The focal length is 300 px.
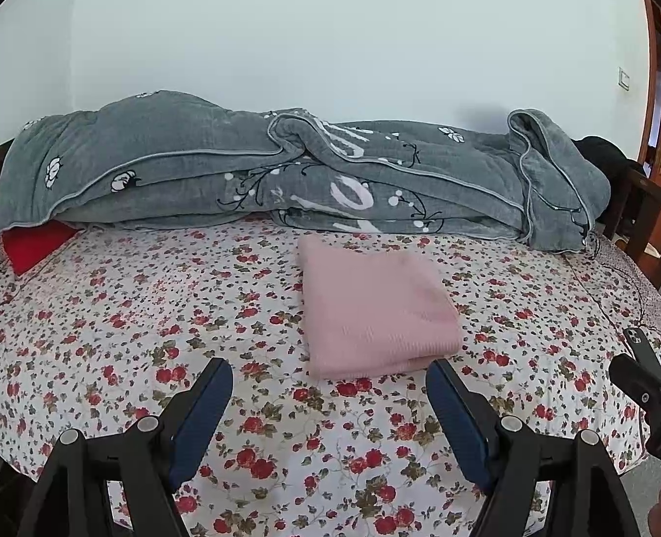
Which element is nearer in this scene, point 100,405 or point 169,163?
point 100,405

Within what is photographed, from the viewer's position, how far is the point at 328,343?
33.6 cm

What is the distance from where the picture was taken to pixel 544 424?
271 mm

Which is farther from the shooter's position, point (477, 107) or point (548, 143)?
point (477, 107)

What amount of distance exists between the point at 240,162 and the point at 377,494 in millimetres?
630

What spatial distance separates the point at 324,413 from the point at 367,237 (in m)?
0.422

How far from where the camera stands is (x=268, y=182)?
1.996 ft

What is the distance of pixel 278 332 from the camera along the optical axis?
0.401m

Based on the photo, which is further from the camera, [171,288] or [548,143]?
[548,143]

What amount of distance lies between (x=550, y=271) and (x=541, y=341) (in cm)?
29.9

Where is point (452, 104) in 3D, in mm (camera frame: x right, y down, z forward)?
(397, -541, 825)

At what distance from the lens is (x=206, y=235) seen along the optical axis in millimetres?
631

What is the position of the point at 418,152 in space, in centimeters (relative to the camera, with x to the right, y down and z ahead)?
(21.5, -28.7, 68.7)

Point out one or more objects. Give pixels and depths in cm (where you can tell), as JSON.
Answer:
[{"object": "red cushion", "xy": [35, 244]}, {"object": "flower-print bed", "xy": [138, 335], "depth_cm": 36.9}, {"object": "rolled grey blanket", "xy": [285, 178], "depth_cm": 60.9}, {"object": "pink knit garment", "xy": [376, 313], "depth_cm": 36.3}]

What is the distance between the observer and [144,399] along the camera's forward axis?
286 millimetres

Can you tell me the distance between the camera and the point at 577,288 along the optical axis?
1.706 feet

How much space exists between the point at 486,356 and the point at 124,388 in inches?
18.69

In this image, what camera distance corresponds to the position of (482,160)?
67.4 cm
